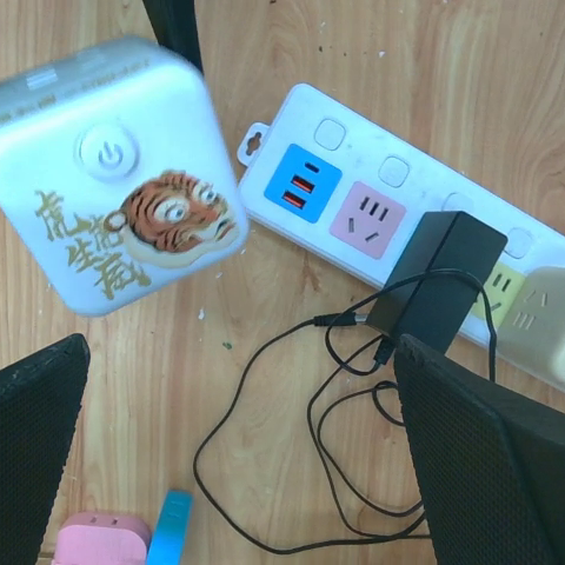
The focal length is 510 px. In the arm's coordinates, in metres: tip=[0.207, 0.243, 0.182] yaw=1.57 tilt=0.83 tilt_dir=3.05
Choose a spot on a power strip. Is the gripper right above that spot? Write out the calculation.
Power strip: pixel (343, 185)
Spot straight below the gripper: (226, 299)
Error right in the image: about 0.064 m
Error up in the image: about 0.067 m
Image right, in the arm's axes = (cos(yaw), sin(yaw)) = (cos(1.57), sin(1.57)) = (0.001, 1.000)
Image up, in the arm's axes = (-sin(yaw), cos(yaw)) = (-1.000, 0.001)
Move = error right * image right + error up * image up = 0.064 * (0.001, 1.000) + 0.067 * (-1.000, 0.001) = (-0.067, 0.064) m
New position = tip + move = (0.207, 0.243) + (-0.067, 0.064) = (0.140, 0.307) m
Length of the move = sqrt((-0.067)^2 + 0.064^2) = 0.093 m
Lined up (within 0.02 m)? 0.093 >= 0.02, so no
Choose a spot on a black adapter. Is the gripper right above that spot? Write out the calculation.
Black adapter: pixel (421, 311)
Spot straight below the gripper: (226, 299)
Error right in the image: about 0.092 m
Error up in the image: about 0.000 m
Image right, in the arm's axes = (cos(yaw), sin(yaw)) = (cos(1.57), sin(1.57)) = (0.001, 1.000)
Image up, in the arm's axes = (-sin(yaw), cos(yaw)) = (-1.000, 0.001)
Move = error right * image right + error up * image up = 0.092 * (0.001, 1.000) + 0.000 * (-1.000, 0.001) = (0.000, 0.092) m
New position = tip + move = (0.207, 0.243) + (0.000, 0.092) = (0.207, 0.335) m
Length of the move = sqrt(0.000^2 + 0.092^2) = 0.092 m
Lined up (within 0.02 m)? 0.092 >= 0.02, so no
